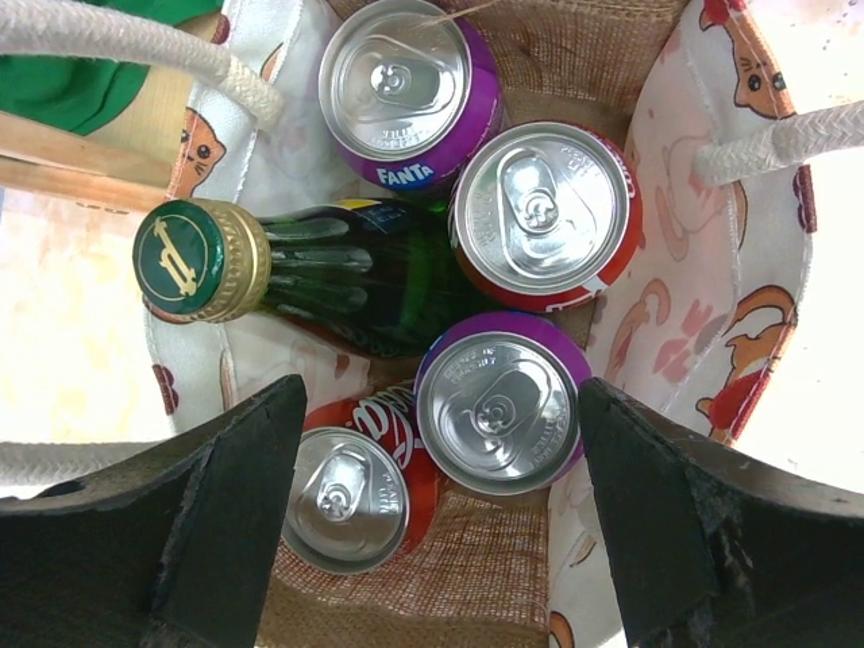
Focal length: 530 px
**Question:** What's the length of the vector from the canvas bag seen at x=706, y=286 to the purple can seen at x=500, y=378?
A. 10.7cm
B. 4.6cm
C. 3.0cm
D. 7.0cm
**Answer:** D

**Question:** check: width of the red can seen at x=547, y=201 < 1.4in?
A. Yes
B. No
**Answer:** B

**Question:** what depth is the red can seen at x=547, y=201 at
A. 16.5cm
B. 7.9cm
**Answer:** A

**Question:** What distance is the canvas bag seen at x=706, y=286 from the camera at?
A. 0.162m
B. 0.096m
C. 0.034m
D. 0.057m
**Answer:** A

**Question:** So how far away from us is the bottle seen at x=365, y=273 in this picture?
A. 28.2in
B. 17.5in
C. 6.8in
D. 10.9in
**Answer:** C

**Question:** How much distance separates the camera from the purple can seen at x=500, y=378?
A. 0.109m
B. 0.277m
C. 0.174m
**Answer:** C

